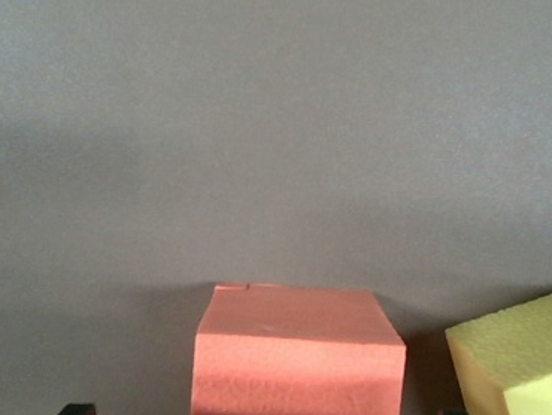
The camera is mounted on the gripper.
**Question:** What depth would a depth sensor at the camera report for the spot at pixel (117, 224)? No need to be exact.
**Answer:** 22 cm

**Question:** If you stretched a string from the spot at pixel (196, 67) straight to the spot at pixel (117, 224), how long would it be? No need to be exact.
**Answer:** 6 cm

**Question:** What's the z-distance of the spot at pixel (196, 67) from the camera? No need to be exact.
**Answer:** 21 cm

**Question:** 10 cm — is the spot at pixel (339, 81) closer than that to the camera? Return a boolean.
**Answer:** False

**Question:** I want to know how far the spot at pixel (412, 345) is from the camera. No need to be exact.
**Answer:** 22 cm

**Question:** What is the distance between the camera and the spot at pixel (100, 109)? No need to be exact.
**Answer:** 21 cm

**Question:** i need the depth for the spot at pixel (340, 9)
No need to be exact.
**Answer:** 21 cm

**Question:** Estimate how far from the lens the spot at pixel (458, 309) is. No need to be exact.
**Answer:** 22 cm

